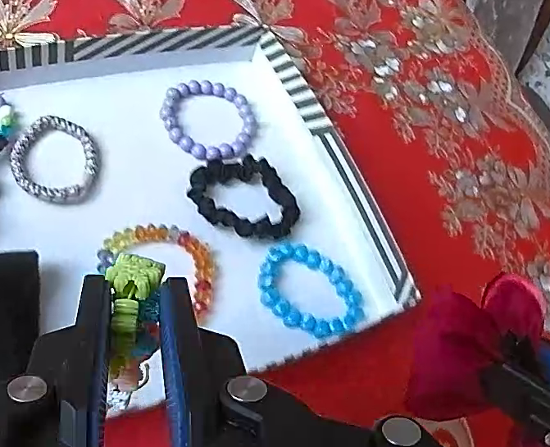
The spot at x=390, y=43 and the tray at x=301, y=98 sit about 18.2 cm from each other.
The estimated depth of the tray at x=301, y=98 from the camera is 34.8 cm.
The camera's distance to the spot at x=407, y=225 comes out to 36.5 cm.
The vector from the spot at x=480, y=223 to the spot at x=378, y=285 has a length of 13.6 cm.
